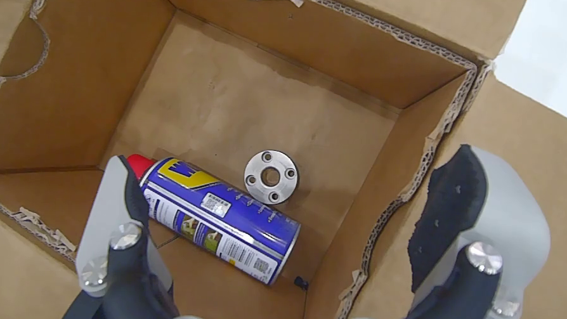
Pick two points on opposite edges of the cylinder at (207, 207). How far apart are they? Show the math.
Actual span ≈ 6.2 cm
Edges: (189, 239), (222, 181)
Span in the image = √((222 - 189)² + (239 - 181)²) = 67 px
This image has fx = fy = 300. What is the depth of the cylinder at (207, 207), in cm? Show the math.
Depth = focal length · actual span / span in the image = 300 · 6.2 / 67 = 27.8 cm
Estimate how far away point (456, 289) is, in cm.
6.7
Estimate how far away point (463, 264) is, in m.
0.069
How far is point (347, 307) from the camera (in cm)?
18.1
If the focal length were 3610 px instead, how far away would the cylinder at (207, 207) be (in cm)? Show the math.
Depth = focal length · actual span / span in the image = 3610 · 6.2 / 67 = 334.1 cm
